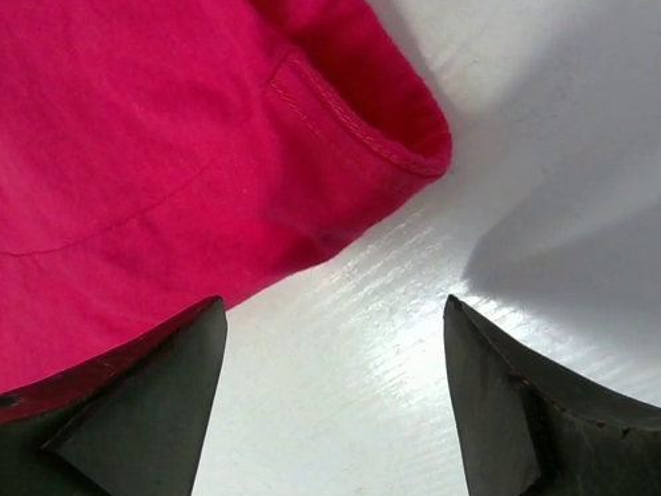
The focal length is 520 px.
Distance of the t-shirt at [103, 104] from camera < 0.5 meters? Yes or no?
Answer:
Yes.
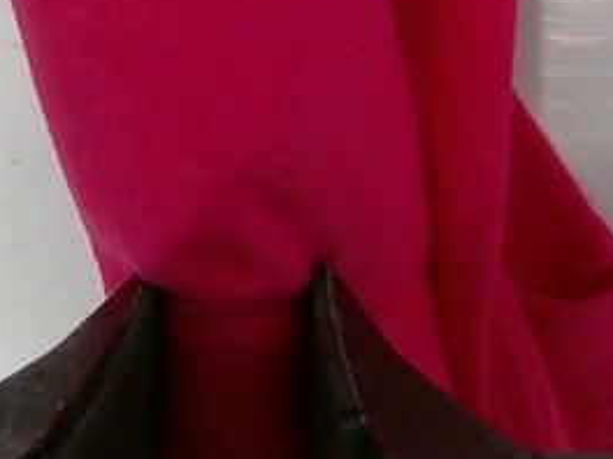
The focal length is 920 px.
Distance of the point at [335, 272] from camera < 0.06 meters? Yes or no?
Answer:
No.
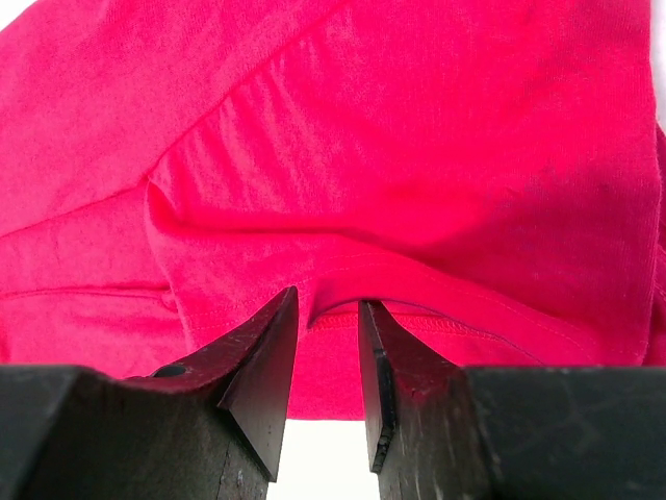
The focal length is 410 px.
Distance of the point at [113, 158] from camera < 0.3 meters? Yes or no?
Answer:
Yes.
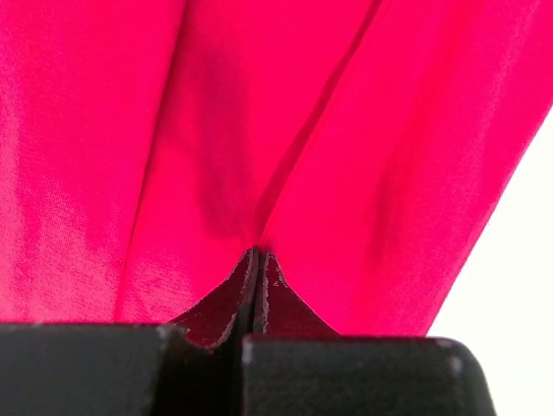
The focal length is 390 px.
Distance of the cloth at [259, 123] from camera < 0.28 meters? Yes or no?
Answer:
Yes.
